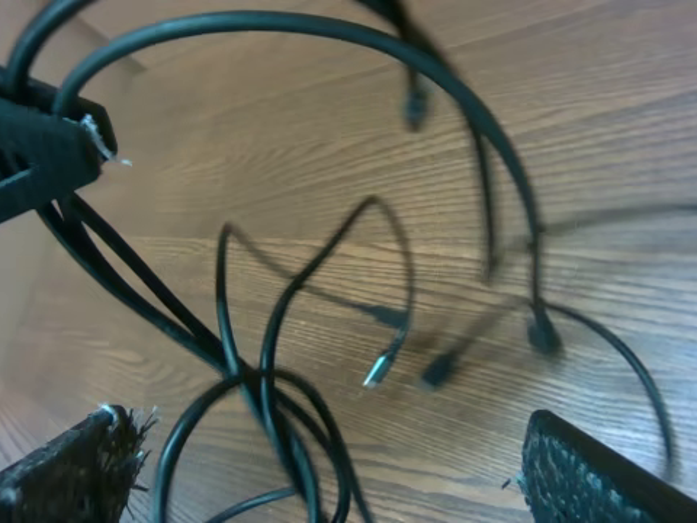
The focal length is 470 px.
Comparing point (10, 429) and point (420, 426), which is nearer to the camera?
point (420, 426)

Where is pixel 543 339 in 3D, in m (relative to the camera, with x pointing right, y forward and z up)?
(0.130, 0.316, -0.052)

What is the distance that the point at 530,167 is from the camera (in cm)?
36.8

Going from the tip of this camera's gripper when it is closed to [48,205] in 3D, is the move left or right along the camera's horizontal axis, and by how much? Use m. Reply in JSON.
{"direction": "left", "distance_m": 0.081}

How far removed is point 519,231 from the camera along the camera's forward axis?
354 mm

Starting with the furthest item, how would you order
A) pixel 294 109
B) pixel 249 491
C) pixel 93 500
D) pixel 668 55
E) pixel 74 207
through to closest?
pixel 294 109, pixel 249 491, pixel 668 55, pixel 74 207, pixel 93 500

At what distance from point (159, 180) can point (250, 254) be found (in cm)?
30.1

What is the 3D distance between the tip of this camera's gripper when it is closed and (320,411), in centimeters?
31.8

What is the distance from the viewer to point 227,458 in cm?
43.9

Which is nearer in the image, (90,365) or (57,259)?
(90,365)

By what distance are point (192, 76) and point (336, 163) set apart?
0.458 metres

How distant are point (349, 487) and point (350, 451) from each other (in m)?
0.026

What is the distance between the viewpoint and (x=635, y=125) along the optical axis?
0.333 m

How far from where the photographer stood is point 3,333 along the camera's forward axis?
2.734ft

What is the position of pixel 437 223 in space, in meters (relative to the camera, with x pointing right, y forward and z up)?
(0.075, 0.399, 0.032)

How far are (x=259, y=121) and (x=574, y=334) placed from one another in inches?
18.74

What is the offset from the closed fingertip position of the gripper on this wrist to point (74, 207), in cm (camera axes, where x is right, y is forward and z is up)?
(-7.7, 4.0, 5.0)

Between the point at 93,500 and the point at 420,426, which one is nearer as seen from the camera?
the point at 93,500

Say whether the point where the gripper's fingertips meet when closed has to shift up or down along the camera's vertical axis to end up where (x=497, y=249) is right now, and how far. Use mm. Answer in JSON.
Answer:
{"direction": "up", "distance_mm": 44}

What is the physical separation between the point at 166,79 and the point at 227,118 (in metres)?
0.289

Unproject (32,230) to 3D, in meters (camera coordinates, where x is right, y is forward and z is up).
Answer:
(-0.592, 0.863, 0.059)

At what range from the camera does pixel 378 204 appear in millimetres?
446

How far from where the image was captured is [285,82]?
2.040ft

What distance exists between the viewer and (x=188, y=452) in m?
0.472

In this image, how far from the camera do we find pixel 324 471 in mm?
375

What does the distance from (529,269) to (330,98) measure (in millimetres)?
327

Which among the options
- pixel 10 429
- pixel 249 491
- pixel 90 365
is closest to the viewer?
pixel 249 491
